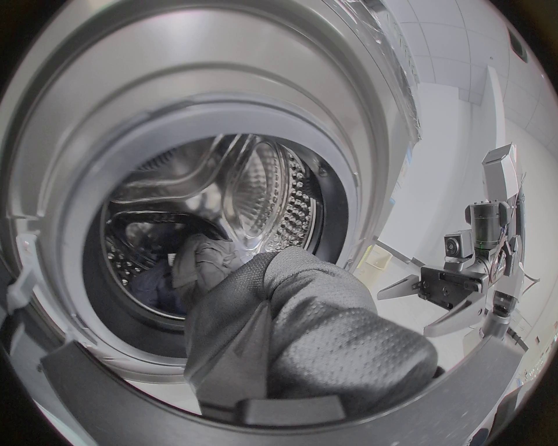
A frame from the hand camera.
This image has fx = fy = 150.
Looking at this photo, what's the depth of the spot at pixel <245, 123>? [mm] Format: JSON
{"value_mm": 66}
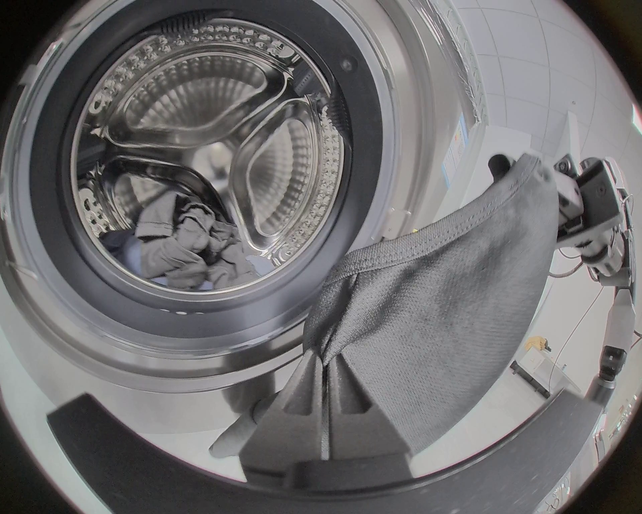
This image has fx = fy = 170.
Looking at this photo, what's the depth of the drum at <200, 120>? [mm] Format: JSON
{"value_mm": 231}
